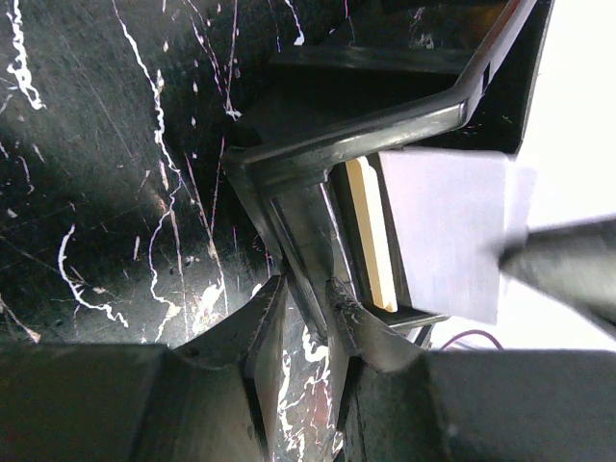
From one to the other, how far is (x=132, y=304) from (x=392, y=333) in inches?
3.35

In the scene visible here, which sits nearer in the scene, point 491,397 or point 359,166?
point 491,397

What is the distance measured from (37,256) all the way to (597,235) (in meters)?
0.153

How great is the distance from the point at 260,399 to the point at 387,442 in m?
0.033

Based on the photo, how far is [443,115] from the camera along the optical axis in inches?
3.76

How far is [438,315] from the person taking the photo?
154 millimetres

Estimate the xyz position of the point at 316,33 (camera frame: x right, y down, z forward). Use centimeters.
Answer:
(0.3, -8.7, 16.2)

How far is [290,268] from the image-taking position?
5.47 inches

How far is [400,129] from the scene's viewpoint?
0.097 m

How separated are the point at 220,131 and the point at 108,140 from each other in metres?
0.041

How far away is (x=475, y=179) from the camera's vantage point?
0.362ft

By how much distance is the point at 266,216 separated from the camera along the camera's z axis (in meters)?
0.119

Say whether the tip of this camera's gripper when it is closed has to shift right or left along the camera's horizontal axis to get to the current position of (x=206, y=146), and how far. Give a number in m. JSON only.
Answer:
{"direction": "left", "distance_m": 0.034}

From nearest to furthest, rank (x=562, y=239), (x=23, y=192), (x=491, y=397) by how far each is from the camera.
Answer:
(x=491, y=397) → (x=23, y=192) → (x=562, y=239)

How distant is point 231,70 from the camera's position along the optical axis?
12.9 centimetres

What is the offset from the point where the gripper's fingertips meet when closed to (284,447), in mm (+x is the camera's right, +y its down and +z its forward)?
(-15, 128, 109)

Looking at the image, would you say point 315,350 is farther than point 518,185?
Yes

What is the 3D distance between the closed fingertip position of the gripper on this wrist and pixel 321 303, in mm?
12

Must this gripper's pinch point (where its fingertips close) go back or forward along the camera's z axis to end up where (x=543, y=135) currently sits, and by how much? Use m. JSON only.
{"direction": "forward", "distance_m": 0.347}

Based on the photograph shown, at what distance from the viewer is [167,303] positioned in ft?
0.443

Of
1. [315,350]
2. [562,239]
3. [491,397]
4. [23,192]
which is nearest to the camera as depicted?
[491,397]

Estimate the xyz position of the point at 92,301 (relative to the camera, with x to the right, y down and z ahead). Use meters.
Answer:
(-0.064, 0.020, 0.111)

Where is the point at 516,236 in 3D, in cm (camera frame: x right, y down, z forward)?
(6.3, 0.1, 11.4)

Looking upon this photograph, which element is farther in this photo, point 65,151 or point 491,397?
point 65,151

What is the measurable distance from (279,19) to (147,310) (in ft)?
0.385

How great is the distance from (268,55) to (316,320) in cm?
10.8

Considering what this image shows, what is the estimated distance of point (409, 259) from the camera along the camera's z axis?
0.138 metres
